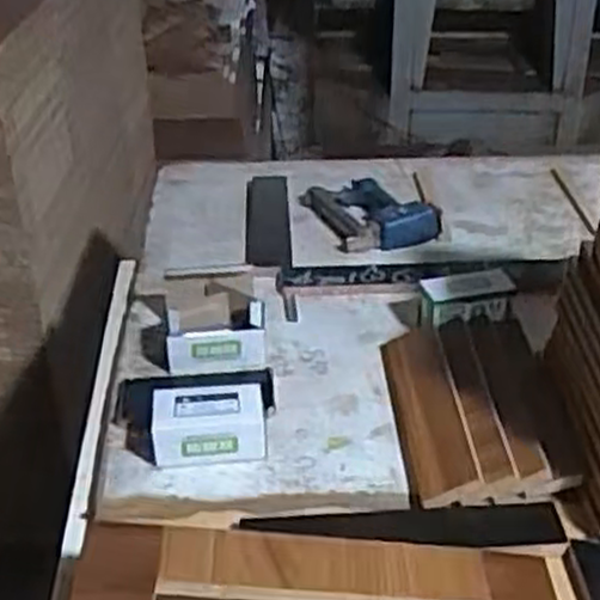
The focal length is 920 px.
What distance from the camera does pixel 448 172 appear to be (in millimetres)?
1575

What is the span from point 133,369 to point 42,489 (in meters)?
0.876

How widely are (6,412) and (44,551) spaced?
370 millimetres

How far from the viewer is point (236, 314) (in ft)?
3.670

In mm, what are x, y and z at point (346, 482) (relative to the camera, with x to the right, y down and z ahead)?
(46, 183, 914)

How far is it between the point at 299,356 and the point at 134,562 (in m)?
0.407

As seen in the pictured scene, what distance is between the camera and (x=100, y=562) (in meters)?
0.742

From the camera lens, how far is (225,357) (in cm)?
106.2

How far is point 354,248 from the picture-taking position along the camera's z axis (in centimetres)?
130.2

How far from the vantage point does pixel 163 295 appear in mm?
1170

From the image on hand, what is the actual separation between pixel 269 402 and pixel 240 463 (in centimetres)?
9.4

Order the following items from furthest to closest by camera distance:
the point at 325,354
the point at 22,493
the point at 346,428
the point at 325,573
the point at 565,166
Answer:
the point at 22,493
the point at 565,166
the point at 325,354
the point at 346,428
the point at 325,573

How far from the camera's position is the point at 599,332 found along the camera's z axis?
3.086 ft

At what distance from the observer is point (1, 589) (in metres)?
1.936

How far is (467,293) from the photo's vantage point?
111.5cm

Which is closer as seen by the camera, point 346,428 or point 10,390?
point 346,428

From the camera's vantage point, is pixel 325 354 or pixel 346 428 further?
pixel 325 354

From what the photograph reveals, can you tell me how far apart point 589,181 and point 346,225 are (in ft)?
1.762

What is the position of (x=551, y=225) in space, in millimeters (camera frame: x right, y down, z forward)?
(394, -117, 1415)

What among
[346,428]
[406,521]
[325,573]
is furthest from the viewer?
[346,428]

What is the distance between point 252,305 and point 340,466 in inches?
10.41

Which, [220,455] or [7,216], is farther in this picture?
[7,216]

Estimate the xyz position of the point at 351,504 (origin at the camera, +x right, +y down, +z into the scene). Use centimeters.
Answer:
(5.0, 19.9, 88.0)
